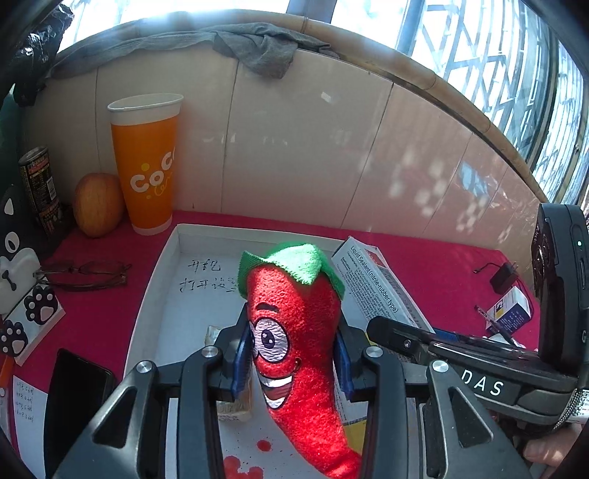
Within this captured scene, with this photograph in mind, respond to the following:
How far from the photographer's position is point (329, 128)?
262 millimetres

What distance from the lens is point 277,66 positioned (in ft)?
0.611

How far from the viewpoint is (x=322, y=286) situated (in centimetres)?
9.0

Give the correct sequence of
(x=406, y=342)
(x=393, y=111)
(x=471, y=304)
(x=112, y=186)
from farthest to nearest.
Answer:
(x=471, y=304)
(x=393, y=111)
(x=112, y=186)
(x=406, y=342)

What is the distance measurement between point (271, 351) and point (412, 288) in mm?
292

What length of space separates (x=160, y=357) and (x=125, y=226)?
0.630 feet

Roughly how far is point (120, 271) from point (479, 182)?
64.0 centimetres

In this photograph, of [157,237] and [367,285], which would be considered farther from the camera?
[157,237]

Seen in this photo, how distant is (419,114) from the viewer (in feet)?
0.829

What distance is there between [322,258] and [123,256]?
0.814ft

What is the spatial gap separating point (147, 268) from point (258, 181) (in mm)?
184

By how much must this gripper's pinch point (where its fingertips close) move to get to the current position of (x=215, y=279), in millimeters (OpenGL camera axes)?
(-82, 2, -104)

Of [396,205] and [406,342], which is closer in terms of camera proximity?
[406,342]

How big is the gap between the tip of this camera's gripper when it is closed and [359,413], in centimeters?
11.3

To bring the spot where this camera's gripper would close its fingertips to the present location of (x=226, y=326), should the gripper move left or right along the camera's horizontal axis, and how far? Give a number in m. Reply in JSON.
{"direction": "left", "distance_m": 0.061}

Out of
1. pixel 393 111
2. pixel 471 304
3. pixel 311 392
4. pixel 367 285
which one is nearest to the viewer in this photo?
pixel 311 392

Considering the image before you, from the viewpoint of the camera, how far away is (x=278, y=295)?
0.086 meters

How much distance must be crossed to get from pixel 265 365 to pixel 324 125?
0.907 feet

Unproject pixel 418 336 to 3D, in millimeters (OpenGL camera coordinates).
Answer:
(75, -51, -112)

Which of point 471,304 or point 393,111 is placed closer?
point 393,111

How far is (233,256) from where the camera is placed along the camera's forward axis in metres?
0.260

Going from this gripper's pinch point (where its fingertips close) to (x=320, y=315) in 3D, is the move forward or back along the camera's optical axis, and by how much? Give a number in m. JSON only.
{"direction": "back", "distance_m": 0.045}

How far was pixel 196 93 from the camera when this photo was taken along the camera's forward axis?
0.203m

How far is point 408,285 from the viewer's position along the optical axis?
0.308 metres

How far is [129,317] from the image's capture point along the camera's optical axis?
0.174m

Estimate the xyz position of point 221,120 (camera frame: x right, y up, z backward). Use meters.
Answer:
(-0.086, 0.157, -0.234)

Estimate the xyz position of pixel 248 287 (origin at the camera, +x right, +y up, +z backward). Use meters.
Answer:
(-0.019, -0.017, -0.099)
